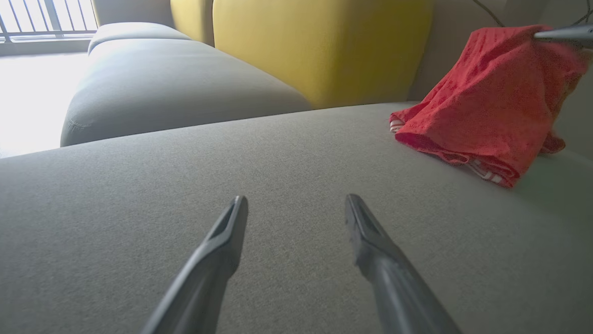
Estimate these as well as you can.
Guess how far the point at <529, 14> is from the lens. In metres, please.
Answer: 0.629
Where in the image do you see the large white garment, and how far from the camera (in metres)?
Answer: not found
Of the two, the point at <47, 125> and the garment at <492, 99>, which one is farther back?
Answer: point at <47, 125>
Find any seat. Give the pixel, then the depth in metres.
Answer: <274, 155>, 0.285 m
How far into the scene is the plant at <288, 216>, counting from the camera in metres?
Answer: plant not visible
